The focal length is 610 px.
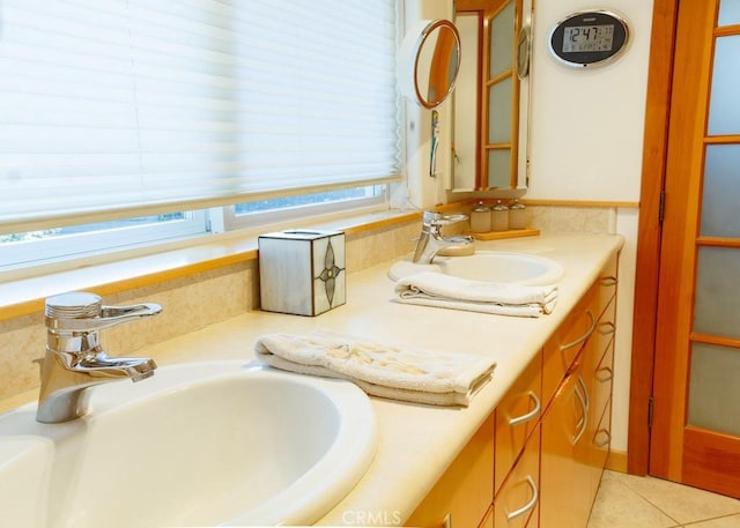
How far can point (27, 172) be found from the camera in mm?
1017

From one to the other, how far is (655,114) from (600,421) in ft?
3.51

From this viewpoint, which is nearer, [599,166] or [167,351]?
[167,351]

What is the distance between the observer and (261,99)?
60.7 inches

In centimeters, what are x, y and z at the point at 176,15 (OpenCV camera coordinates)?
(-40, -51, 126)

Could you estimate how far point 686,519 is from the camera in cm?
206

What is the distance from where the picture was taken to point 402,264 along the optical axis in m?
1.76

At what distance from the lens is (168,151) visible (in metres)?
1.27

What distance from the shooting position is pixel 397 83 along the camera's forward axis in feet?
6.77

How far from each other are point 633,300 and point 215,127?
1.63 m

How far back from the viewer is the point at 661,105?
82.5 inches

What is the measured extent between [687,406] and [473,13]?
1611 mm

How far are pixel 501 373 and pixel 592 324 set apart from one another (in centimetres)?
92

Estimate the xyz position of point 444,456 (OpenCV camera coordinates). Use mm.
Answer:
(83, 214, 681)

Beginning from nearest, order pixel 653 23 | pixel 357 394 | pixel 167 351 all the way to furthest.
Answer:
1. pixel 357 394
2. pixel 167 351
3. pixel 653 23

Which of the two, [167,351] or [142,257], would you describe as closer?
[167,351]

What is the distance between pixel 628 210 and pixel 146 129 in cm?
172

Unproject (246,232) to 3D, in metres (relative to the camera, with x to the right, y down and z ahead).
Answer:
(-0.31, -0.08, 1.54)

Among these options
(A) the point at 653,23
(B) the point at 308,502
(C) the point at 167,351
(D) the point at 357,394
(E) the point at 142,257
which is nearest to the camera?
(B) the point at 308,502

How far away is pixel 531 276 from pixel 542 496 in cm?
65

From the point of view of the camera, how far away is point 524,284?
1434 millimetres

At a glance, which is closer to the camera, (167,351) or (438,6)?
(167,351)

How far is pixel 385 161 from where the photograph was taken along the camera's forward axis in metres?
2.11
